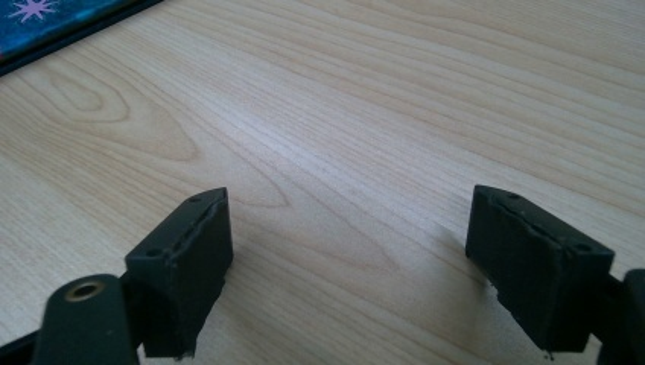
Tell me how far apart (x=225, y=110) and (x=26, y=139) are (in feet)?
0.252

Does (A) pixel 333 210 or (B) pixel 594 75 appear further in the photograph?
(B) pixel 594 75

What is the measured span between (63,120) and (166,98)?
0.041m

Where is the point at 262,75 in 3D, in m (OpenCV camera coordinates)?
(-0.026, -0.047, 0.144)

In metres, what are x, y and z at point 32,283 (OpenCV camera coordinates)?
(-0.088, 0.031, 0.100)

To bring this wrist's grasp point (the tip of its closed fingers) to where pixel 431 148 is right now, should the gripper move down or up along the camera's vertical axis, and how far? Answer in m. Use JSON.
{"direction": "up", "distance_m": 0.019}

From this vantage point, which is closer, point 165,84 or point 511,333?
point 511,333

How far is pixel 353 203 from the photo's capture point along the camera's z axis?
114mm

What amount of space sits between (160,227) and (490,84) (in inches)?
5.42

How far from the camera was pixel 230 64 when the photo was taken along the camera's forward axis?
0.148 metres

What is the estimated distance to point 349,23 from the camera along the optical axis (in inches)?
6.37

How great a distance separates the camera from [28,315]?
96mm

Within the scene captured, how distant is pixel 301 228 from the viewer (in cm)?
10.9

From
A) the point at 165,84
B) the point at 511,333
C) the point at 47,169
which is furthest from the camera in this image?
the point at 165,84

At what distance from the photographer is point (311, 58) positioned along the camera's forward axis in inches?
5.90

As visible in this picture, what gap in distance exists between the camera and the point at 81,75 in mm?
144

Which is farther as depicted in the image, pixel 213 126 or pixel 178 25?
pixel 178 25

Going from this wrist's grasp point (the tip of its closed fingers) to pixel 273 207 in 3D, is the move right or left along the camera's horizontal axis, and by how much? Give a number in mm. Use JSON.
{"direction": "left", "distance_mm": 25}

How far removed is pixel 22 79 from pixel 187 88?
0.241ft

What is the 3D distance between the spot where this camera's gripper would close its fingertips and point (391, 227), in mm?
17

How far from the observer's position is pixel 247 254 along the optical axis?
105 millimetres

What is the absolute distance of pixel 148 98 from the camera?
0.138 meters

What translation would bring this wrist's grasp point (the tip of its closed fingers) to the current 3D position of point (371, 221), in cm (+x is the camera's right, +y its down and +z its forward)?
(0.8, 0.6, -0.2)

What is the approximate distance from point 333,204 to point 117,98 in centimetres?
10.3

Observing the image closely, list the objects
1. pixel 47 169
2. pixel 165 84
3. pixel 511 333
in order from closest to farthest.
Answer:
pixel 511 333 → pixel 47 169 → pixel 165 84

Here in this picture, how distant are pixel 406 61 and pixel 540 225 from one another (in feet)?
0.342

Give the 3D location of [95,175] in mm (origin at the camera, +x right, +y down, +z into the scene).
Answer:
(-82, -2, 119)
